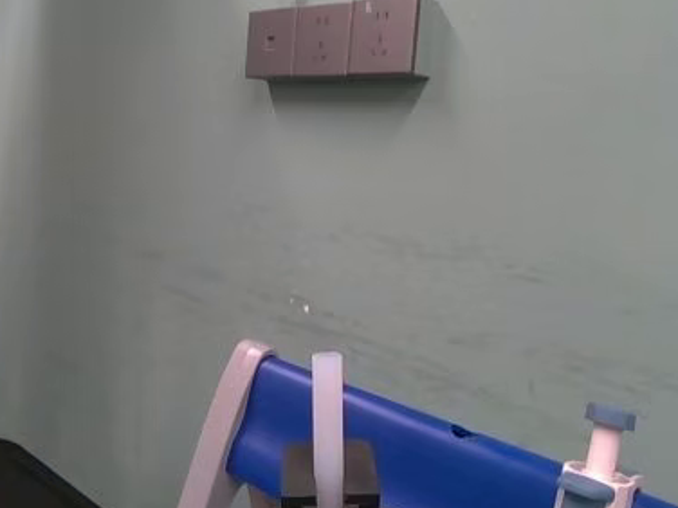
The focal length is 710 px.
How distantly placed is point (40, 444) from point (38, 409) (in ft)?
0.215

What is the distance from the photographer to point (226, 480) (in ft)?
1.335

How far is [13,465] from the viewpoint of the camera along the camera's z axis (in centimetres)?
79.2

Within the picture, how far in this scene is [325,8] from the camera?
0.824m

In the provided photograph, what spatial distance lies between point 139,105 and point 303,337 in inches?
19.35

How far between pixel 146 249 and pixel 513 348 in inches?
24.42

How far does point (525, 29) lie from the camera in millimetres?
708

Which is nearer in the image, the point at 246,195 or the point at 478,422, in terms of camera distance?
the point at 478,422

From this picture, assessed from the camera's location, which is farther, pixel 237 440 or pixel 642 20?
pixel 642 20

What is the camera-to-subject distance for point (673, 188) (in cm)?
63.1

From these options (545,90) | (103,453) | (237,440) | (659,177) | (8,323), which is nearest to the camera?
(237,440)

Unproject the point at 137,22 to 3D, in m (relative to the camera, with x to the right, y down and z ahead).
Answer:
(-0.328, -0.378, 1.115)

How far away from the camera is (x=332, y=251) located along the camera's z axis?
2.851 feet

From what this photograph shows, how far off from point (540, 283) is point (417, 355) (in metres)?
0.164

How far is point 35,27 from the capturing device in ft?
4.370

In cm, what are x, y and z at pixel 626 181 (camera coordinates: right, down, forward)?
(25.7, -6.6, 65.4)

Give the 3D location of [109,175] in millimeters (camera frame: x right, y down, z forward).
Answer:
(-391, -133, 1175)

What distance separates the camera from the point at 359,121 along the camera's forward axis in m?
0.838

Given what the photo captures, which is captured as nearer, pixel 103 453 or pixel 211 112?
pixel 211 112

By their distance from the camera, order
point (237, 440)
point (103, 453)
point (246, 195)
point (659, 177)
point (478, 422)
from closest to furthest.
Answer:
point (237, 440) < point (659, 177) < point (478, 422) < point (246, 195) < point (103, 453)

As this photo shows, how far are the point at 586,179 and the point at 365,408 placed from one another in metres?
0.405

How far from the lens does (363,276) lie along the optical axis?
840 mm

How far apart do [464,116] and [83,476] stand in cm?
94.6
